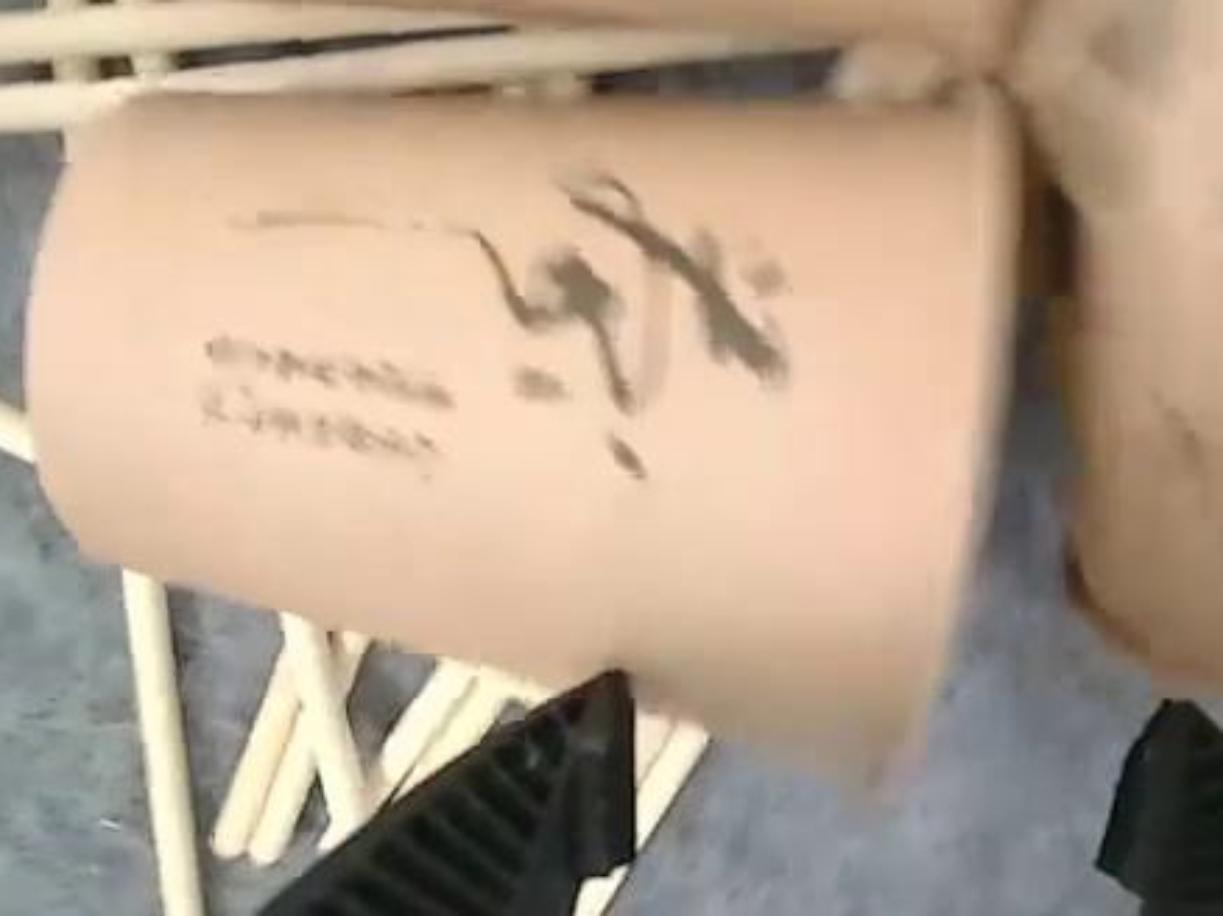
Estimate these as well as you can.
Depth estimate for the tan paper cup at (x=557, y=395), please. approx. 10.8 cm
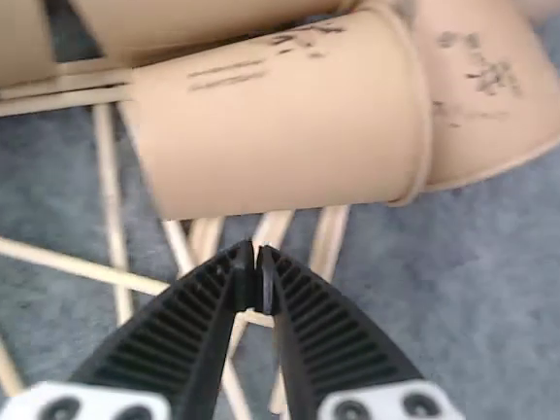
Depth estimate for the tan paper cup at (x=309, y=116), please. approx. 13.1 cm
